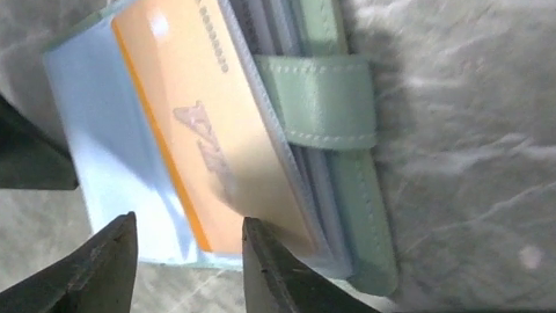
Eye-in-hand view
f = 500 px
The camera depth at the orange credit card at (220, 148) is 0.148 meters.
